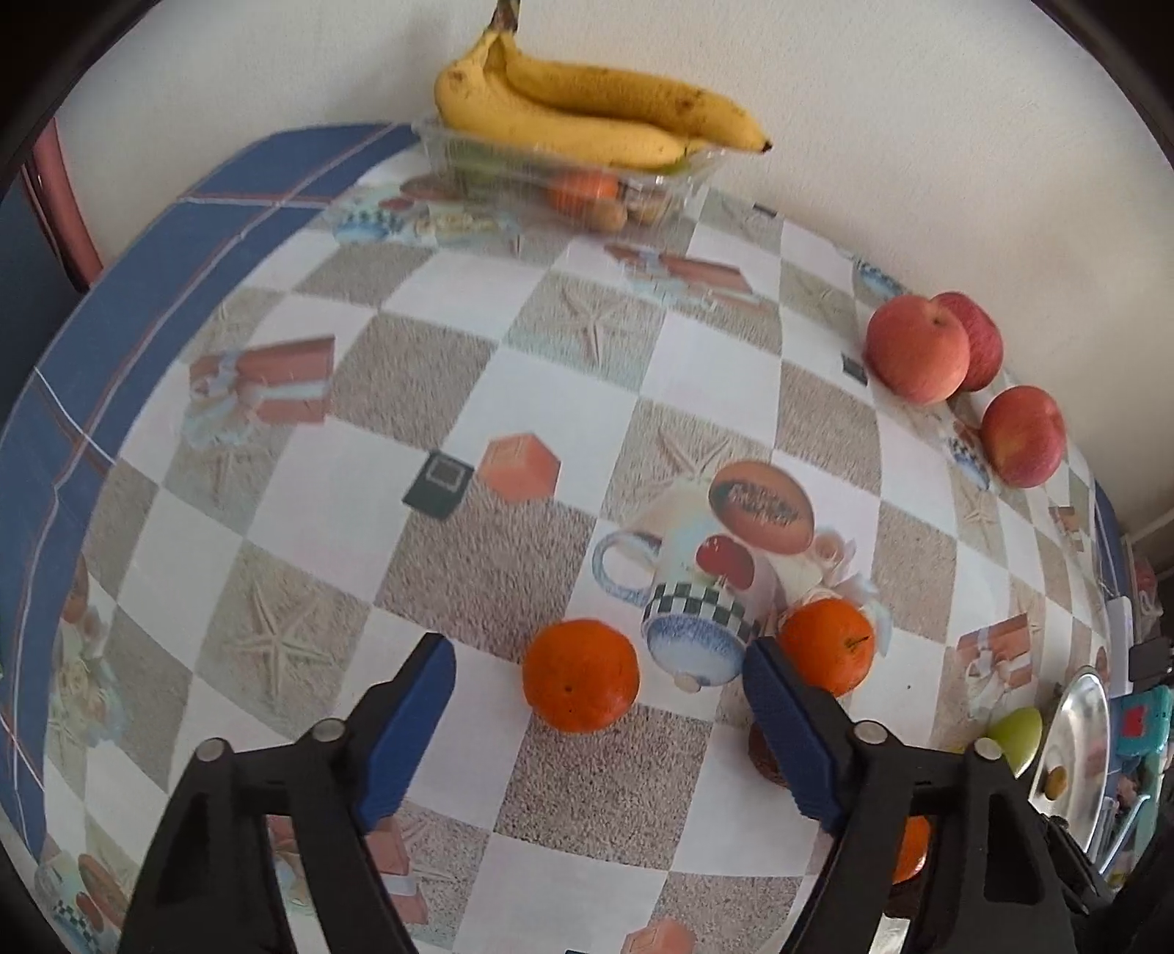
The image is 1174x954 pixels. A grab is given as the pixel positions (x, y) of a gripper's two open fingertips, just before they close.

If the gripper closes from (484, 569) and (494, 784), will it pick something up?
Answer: No

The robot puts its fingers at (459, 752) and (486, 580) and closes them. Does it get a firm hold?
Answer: No

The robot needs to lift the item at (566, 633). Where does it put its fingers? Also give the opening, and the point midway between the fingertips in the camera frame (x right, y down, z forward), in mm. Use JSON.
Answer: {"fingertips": [[570, 762], [583, 591]], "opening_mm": 58, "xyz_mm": [-6, 53, 141]}

